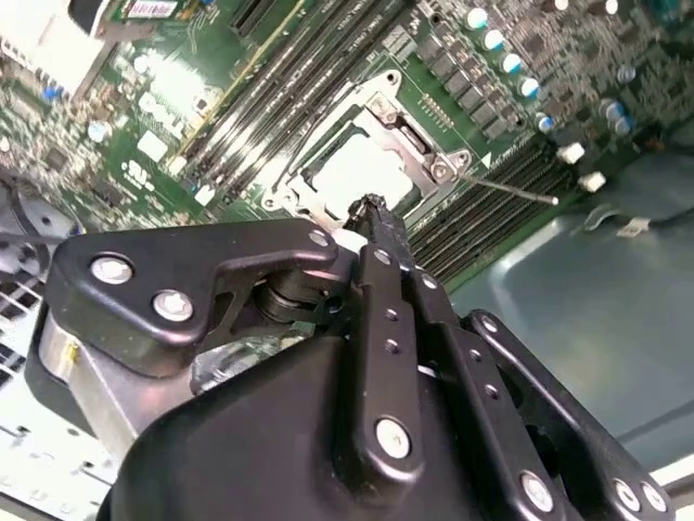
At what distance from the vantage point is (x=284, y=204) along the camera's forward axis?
24.3 cm

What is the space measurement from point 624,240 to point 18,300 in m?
0.350

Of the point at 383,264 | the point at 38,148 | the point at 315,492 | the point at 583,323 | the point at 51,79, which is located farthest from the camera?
the point at 38,148

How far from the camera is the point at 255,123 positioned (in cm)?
22.3

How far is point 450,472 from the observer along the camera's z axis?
7.2 cm

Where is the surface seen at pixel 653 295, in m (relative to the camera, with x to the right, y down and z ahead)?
(0.124, 0.016, 0.171)

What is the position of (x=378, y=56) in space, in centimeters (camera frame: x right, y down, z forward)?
(1.6, -9.7, 20.8)

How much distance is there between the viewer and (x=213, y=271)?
8.5cm

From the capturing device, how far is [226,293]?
0.320ft

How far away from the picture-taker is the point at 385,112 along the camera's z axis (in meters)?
0.215

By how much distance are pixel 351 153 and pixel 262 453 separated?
182mm

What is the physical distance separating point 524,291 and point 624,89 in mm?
111

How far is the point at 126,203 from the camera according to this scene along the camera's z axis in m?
0.253

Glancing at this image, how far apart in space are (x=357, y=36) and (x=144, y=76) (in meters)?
0.110

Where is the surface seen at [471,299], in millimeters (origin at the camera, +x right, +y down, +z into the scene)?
(75, 25, 256)

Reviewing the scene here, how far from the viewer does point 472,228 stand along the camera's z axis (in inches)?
9.78

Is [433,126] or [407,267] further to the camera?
[433,126]

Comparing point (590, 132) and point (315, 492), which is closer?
point (315, 492)

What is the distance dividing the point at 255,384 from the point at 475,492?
0.134ft

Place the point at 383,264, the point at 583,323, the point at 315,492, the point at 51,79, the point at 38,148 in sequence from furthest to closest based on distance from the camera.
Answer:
1. the point at 38,148
2. the point at 51,79
3. the point at 583,323
4. the point at 383,264
5. the point at 315,492

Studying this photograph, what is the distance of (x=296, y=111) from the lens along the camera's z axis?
0.220 meters

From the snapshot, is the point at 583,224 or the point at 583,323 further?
the point at 583,224

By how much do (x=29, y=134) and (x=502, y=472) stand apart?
0.919ft
